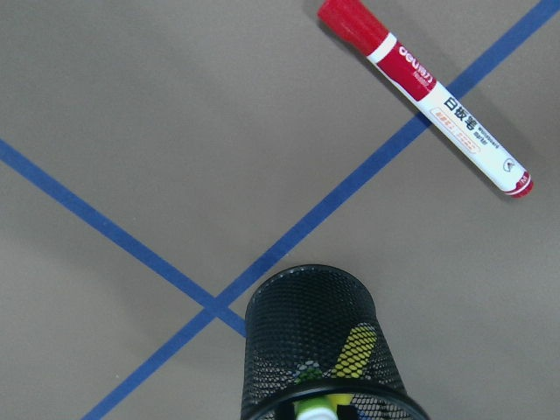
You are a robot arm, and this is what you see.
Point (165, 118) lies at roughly 20.4 cm from the camera.
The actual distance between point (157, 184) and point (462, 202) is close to 16.9 cm.
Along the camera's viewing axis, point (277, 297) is 22.1 cm out.
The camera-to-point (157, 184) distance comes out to 21.7 cm.
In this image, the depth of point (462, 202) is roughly 22.7 cm.
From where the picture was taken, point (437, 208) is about 22.8 cm away.
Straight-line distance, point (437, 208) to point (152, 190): 15.8 cm.
